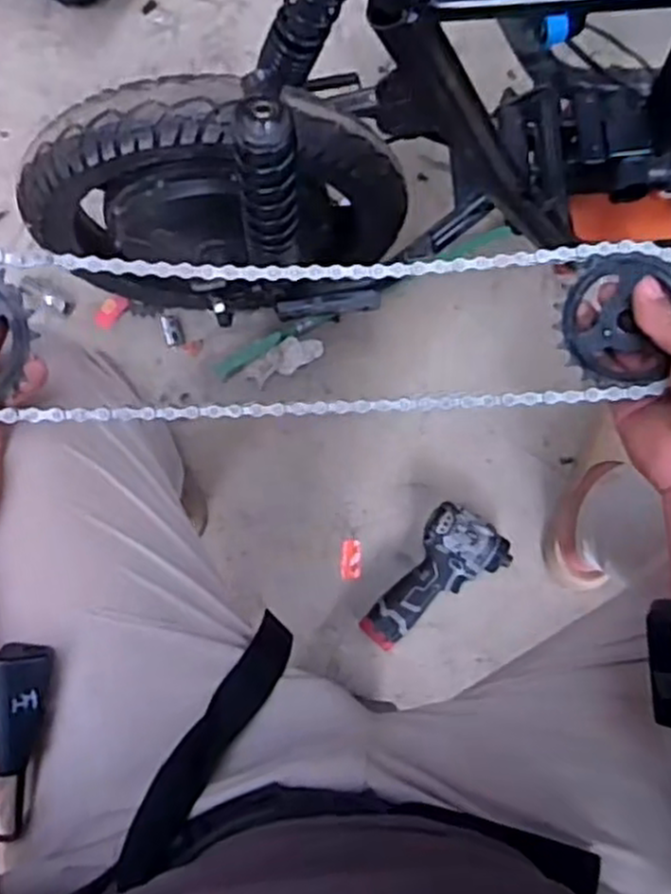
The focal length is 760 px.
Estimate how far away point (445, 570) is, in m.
0.917
